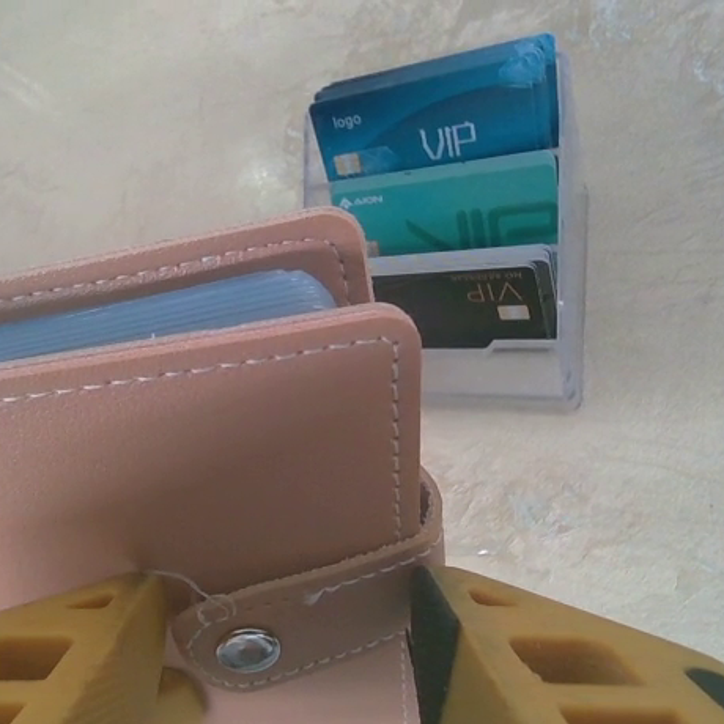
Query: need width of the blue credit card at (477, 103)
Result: 3.7 cm
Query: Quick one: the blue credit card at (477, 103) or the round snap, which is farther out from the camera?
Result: the blue credit card
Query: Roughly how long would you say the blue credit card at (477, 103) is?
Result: 9.2 cm
